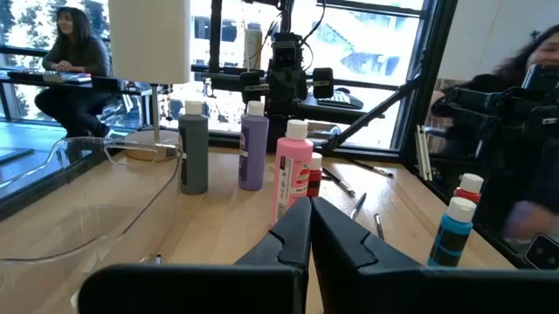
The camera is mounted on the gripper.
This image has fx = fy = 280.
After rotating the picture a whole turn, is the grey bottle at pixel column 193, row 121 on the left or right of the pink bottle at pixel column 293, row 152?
Left
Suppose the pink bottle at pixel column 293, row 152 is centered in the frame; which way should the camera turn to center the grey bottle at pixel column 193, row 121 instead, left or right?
Left
